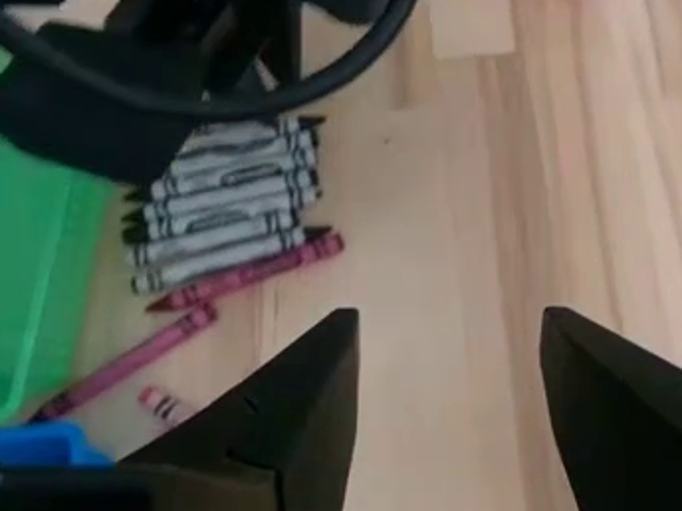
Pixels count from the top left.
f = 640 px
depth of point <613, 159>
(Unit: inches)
approximately 12 inches
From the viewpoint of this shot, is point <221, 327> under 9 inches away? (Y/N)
N
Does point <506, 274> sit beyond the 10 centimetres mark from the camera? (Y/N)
Y
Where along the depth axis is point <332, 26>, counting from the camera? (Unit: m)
approximately 0.32 metres
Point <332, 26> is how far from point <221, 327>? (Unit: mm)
approximately 158 millimetres
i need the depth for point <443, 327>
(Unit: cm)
approximately 29 centimetres
